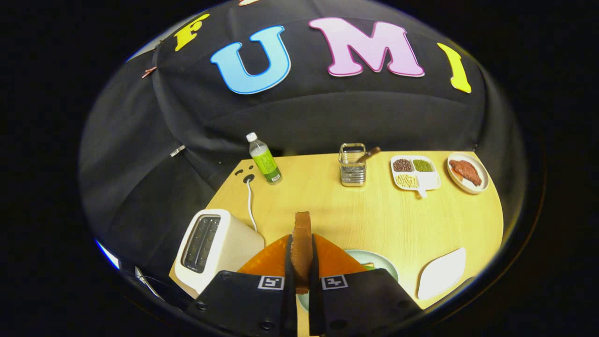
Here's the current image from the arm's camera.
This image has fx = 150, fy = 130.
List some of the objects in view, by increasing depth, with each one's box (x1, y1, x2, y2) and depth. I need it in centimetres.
light green plate: [297, 249, 399, 310], 25.0 cm
white divided plate: [390, 155, 441, 198], 34.1 cm
metal wire basket: [339, 143, 366, 186], 42.5 cm
green plastic bottle: [246, 132, 282, 185], 45.7 cm

